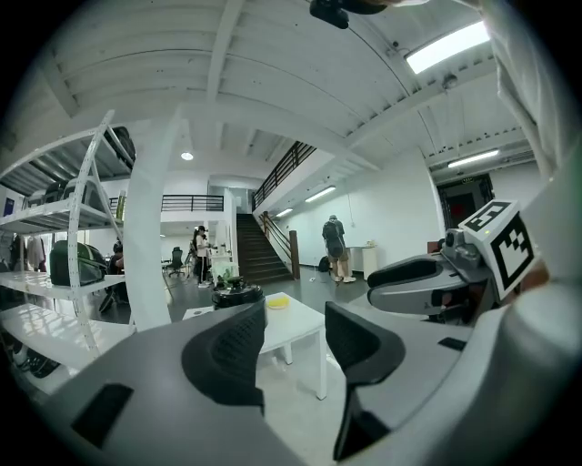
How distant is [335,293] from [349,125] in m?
2.80

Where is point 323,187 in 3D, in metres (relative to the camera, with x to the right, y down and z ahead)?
(0.938, -1.472, 4.088)

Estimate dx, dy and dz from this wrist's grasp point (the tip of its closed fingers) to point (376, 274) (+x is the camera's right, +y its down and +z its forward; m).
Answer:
(0.111, 0.002, 0.064)

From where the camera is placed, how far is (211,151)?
597.7 cm

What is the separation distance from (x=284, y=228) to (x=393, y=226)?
191.30 inches

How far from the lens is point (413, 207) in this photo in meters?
2.16

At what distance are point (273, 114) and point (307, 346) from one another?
2800 mm

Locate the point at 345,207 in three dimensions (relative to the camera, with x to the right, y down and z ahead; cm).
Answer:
(143.8, -78.0, 362.2)

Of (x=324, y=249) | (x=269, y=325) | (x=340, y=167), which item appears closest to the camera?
(x=269, y=325)

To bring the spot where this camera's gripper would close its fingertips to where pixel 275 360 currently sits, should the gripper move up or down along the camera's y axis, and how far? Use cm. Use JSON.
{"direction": "down", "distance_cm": 126.2}

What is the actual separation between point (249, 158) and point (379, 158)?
6.84 m

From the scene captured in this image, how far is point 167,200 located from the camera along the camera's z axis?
5220mm

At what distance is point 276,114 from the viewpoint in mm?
1362

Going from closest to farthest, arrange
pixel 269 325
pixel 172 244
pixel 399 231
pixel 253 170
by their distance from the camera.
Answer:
pixel 269 325, pixel 399 231, pixel 172 244, pixel 253 170

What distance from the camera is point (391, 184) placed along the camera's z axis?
2500mm

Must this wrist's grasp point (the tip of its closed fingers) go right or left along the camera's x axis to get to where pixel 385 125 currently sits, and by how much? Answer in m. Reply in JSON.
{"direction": "right", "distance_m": 1.274}

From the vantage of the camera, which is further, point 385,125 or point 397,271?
point 385,125

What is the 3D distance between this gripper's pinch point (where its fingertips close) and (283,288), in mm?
2934

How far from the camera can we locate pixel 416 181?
81.03 inches

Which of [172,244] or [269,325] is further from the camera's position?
[172,244]

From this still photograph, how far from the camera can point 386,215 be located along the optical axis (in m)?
2.65

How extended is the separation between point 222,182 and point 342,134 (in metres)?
7.17

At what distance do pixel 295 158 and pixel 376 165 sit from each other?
2.16 m

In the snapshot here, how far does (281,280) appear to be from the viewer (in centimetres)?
338.4

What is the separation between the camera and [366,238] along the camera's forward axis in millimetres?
3083

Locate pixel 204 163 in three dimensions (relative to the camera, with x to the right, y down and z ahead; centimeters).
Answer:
(-461.0, -373.8, 593.3)
